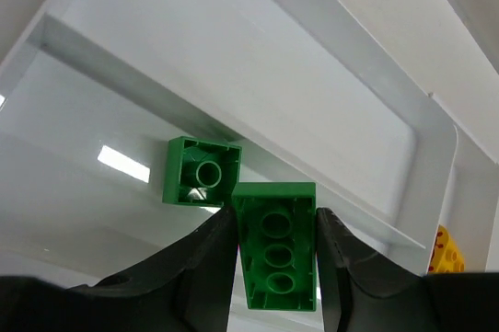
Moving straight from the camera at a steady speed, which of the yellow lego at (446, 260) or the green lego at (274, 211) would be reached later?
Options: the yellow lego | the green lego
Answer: the yellow lego
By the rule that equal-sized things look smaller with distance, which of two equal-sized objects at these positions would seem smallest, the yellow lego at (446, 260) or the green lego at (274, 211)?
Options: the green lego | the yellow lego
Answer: the yellow lego
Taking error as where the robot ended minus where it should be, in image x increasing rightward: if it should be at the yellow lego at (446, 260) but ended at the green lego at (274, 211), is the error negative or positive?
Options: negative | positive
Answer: negative
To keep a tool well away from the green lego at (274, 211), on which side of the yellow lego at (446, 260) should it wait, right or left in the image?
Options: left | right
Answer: right
